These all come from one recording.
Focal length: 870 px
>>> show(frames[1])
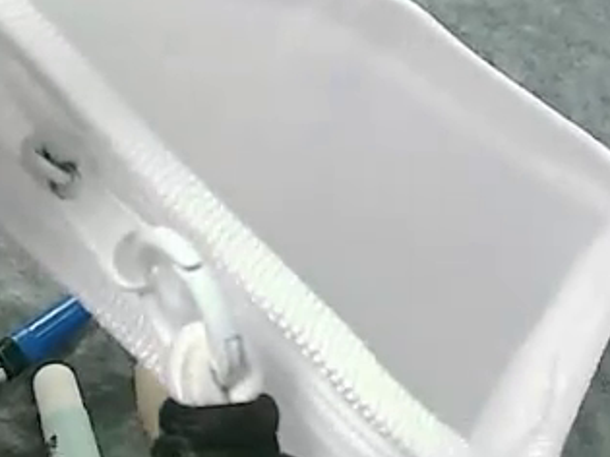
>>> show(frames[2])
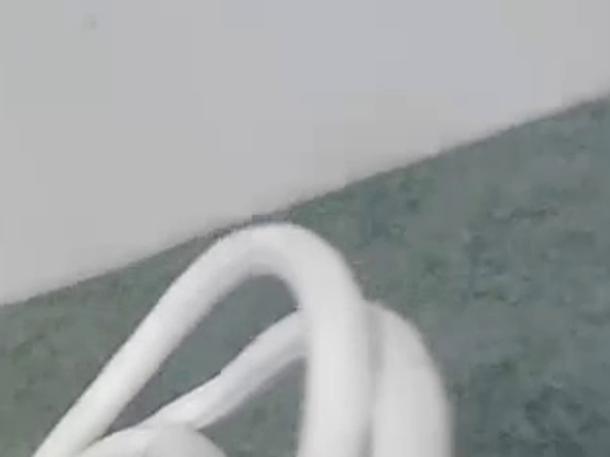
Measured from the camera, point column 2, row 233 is 40.5 cm away.
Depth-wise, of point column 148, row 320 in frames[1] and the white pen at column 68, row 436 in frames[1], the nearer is point column 148, row 320 in frames[1].
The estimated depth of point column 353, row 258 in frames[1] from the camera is 25.9 cm.
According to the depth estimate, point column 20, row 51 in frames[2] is 36.9 cm from the camera.
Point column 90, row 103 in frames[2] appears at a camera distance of 38.9 cm.
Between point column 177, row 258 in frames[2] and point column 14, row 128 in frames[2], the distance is 9.5 cm.
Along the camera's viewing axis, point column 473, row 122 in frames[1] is 30.4 cm out.
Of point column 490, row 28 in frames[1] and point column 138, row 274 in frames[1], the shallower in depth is point column 138, row 274 in frames[1].
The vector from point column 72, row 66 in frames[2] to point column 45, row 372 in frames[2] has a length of 13.3 cm.
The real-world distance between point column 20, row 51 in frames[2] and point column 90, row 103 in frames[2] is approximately 3.6 cm.
